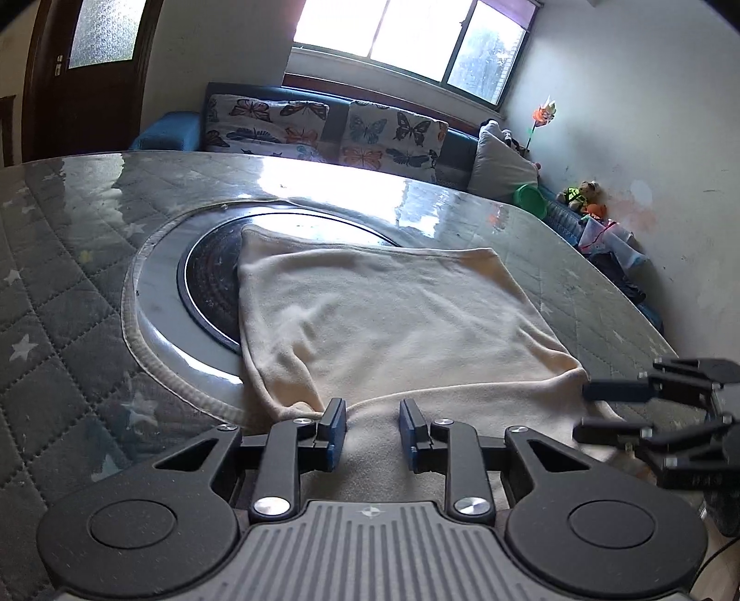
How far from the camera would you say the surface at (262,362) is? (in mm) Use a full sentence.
Looking through the camera, the surface at (262,362) is about 186 mm away.

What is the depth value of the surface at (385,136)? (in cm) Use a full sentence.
The surface at (385,136) lies at roughly 167.4 cm from the camera.

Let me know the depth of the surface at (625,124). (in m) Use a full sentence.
Looking through the camera, the surface at (625,124) is about 1.603 m away.

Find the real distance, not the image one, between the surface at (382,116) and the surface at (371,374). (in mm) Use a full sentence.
The surface at (371,374) lies at a distance from the surface at (382,116) of about 1824 mm.

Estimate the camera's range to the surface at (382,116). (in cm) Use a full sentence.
The surface at (382,116) sits 162.0 cm from the camera.

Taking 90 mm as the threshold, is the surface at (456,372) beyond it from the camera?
Yes

